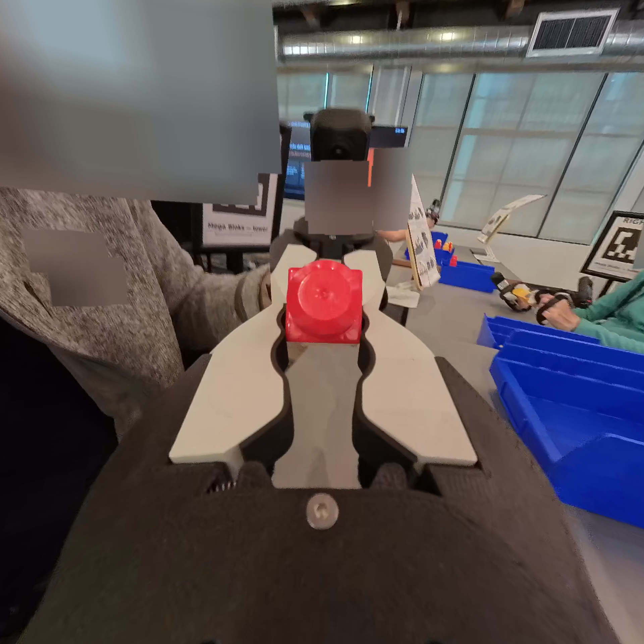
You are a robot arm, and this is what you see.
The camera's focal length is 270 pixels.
* **the surface at <42, 320> camera range (centimetres):** 20.0
* **the surface at <539, 52> camera range (centimetres):** 292.1
* **the surface at <459, 337> camera range (centimetres):** 87.1
* **the surface at <329, 400> camera range (centimetres):** 36.6
